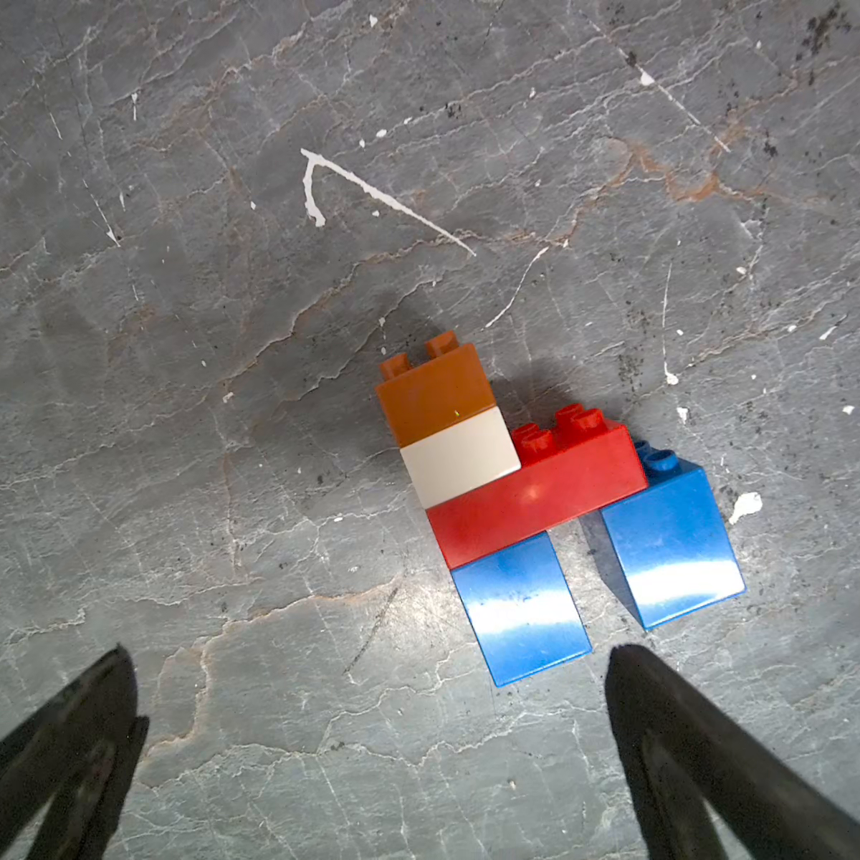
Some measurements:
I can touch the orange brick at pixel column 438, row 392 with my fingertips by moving 1.7 cm right, 3.0 cm up and 6.6 cm forward.
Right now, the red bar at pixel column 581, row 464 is 8.3 cm from the gripper tips.
